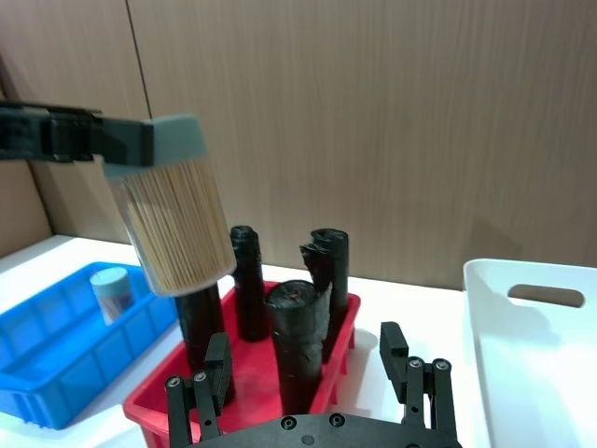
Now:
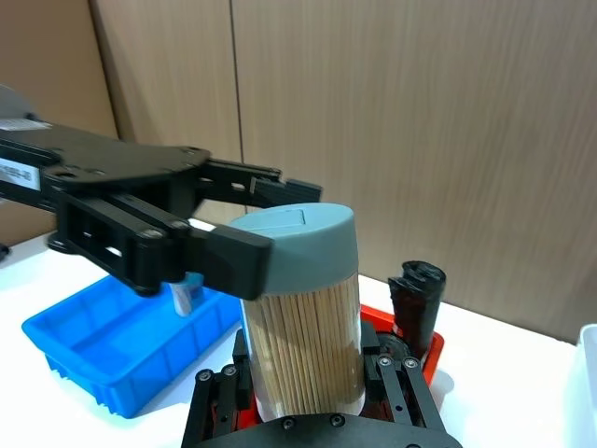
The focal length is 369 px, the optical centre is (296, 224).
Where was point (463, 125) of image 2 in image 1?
[351, 115]
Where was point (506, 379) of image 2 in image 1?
[421, 328]
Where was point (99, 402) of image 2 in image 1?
[26, 421]
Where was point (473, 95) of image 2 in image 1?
[355, 89]
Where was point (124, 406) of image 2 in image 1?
[54, 417]
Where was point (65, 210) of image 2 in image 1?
out of view
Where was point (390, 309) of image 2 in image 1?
hidden
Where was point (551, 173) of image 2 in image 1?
[426, 146]
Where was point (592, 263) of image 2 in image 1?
[472, 218]
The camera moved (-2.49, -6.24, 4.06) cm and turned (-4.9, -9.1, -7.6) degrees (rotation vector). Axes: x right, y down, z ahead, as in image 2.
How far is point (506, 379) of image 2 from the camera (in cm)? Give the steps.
Same point in image 1: (421, 328)
Lens distortion: small
Corrected for the turn = (421, 328) rotated by (4.9, 9.1, 7.6) degrees = (473, 321)
Disparity in y = 321 - 379 = -58 px
Pixels from centre = 321 - 224 = 97 px
Depth = (focal length × move down - pixels from centre × move ahead) / disparity = (369 × (-6.24) - 97 × 4.06) / (-58) = (-2302.56 - 393.82) / (-58) = -2696.38 / (-58) = 46.5 cm
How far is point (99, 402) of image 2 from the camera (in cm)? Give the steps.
Same point in image 1: (26, 421)
Lens distortion: small
Corrected for the turn = (26, 421) rotated by (4.9, 9.1, 7.6) degrees = (96, 337)
Disparity in y = 337 - 402 = -65 px
Pixels from centre = 337 - 224 = 113 px
Depth = (focal length × move down - pixels from centre × move ahead) / disparity = (369 × (-6.24) - 113 × 4.06) / (-65) = (-2302.56 - 458.78) / (-65) = -2761.34 / (-65) = 42.5 cm
